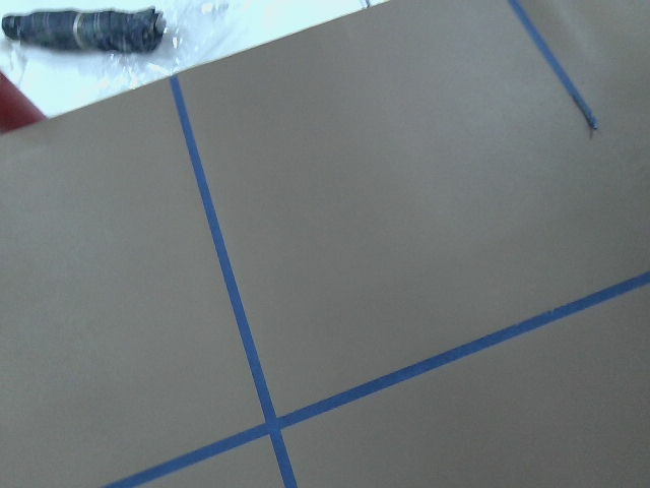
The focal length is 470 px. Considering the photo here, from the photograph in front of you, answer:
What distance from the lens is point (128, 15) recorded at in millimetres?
663

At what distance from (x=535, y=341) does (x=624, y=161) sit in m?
0.210

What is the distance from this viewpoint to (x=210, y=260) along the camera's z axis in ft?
1.546

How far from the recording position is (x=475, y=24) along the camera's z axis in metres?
0.544

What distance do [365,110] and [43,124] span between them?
1.220 ft

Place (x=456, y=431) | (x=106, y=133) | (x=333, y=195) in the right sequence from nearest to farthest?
(x=456, y=431) → (x=333, y=195) → (x=106, y=133)

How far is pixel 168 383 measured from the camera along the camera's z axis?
0.432m

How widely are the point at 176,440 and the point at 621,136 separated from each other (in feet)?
1.710

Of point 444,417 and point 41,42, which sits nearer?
point 444,417

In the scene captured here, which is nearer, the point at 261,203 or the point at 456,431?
the point at 456,431

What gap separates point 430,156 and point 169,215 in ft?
0.914

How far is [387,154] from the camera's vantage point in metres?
0.496

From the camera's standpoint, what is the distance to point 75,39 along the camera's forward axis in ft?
2.232

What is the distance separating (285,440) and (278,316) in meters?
0.109

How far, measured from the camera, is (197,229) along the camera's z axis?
48.5cm

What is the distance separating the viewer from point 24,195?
1.689ft

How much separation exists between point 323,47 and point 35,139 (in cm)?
34.8

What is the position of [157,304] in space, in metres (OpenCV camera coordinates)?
(-0.163, 0.056, 0.460)

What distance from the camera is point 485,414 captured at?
402mm

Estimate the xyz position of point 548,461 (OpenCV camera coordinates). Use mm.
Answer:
(183, 176, 386)

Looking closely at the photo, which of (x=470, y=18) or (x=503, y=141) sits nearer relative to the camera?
(x=503, y=141)

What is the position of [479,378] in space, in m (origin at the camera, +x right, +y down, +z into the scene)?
(0.135, 0.115, 0.412)

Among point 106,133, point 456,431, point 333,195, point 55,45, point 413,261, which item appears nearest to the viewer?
point 456,431
